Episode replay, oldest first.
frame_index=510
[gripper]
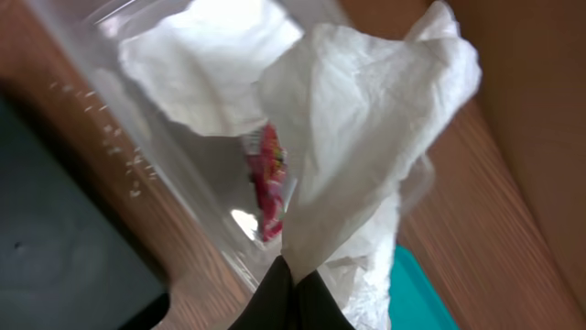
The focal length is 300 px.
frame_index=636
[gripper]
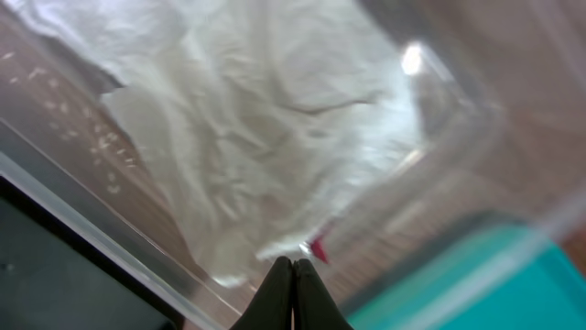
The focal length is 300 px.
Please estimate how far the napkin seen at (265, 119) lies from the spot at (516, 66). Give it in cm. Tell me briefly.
17.1 cm or so.
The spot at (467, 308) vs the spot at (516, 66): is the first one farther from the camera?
yes
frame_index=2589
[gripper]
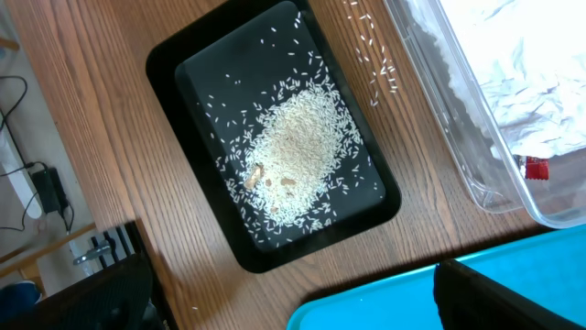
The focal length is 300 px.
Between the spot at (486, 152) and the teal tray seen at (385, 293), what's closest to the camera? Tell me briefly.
The spot at (486, 152), by the look of it.
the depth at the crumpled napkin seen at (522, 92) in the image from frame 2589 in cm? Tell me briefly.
Roughly 25.8 cm from the viewpoint.
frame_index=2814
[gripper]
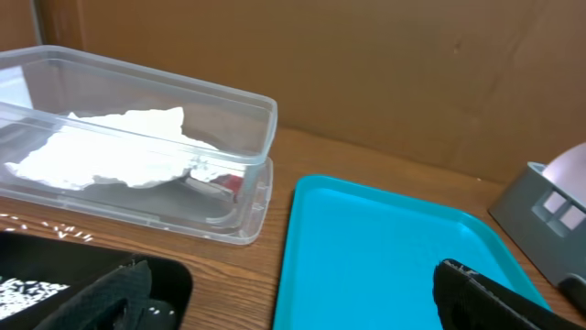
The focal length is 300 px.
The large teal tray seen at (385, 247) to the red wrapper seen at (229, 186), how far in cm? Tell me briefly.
Estimated: 20.9 cm.
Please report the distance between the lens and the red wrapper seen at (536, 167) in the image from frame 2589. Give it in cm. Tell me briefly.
Maybe 25.3 cm.
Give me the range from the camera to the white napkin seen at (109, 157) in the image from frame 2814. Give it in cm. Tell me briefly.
It's roughly 28.0 cm from the lens.
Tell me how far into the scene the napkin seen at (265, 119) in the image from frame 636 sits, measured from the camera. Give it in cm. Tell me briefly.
Depth: 19.3 cm.
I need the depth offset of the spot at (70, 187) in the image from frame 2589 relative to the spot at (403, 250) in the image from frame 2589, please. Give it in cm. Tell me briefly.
The spot at (70, 187) in the image from frame 2589 is farther by 104.8 cm.
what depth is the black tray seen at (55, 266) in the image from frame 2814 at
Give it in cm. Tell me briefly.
Approximately 22.9 cm.
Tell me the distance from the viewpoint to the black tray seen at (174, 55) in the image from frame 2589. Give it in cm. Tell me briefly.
About 34.5 cm.
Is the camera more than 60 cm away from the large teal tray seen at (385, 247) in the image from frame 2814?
no
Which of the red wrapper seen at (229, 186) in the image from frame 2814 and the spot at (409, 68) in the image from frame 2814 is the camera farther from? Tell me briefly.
It's the spot at (409, 68) in the image from frame 2814.
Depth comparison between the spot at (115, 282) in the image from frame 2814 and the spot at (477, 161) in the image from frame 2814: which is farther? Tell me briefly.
The spot at (477, 161) in the image from frame 2814.
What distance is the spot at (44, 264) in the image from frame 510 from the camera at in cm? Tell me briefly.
28.7 cm or so.
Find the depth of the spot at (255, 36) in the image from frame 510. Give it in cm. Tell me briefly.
It's about 31.3 cm away.
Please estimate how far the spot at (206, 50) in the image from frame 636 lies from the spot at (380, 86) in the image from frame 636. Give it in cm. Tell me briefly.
Somewhere around 11.2 cm.
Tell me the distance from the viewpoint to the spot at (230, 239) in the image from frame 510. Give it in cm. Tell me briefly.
It's about 32.5 cm away.
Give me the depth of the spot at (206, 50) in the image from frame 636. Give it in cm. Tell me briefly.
I'd say 18.5 cm.
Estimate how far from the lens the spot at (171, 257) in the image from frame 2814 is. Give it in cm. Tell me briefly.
Depth: 28.6 cm.
